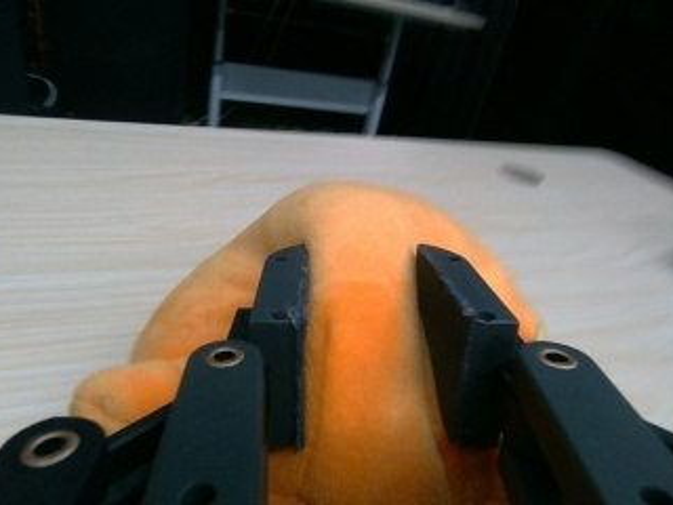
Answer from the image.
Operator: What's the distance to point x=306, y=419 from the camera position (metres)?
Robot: 0.078 m from the camera.
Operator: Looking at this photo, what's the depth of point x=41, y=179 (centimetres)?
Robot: Roughly 30.0 cm.
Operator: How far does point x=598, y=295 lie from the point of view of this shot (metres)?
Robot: Around 0.328 m.
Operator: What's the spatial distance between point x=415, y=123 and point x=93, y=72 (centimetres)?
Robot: That's roughly 129.4 cm.
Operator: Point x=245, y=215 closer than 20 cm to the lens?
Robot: No.
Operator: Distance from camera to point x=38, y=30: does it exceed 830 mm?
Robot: Yes.
